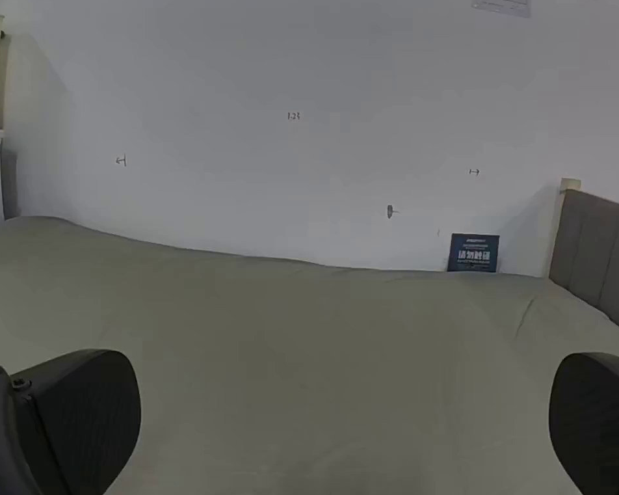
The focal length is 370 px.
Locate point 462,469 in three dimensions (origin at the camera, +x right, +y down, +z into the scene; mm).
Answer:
(196, 318, 431)

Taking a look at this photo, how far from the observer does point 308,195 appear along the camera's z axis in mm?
1188

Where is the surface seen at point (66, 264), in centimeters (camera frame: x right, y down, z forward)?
(-70.9, 8.0, 94.9)

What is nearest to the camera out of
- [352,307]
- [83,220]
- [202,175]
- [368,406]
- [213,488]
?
[213,488]

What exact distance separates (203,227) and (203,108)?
0.41 metres

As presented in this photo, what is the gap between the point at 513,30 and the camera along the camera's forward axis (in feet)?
3.08

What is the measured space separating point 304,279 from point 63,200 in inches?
41.78

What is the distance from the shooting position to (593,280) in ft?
2.67

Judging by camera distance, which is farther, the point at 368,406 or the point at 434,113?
the point at 434,113

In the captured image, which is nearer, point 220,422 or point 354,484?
point 354,484

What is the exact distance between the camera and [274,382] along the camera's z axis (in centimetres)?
62.1

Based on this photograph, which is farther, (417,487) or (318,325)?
(318,325)

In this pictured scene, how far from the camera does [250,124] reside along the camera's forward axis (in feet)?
3.75

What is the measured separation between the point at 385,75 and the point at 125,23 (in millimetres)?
969

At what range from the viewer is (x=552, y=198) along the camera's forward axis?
109.2 centimetres

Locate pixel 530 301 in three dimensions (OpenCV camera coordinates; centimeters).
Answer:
(60.2, 17.4, 90.6)

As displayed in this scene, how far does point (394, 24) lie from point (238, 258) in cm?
90.4

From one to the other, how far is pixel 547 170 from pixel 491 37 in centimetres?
49.5

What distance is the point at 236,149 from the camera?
3.844ft

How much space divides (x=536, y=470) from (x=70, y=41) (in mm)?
1827

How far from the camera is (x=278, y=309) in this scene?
87.9 cm

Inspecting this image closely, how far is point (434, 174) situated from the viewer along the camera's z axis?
112.2 centimetres

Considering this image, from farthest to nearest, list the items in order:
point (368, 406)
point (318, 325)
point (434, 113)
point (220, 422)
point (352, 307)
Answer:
point (434, 113)
point (352, 307)
point (318, 325)
point (368, 406)
point (220, 422)
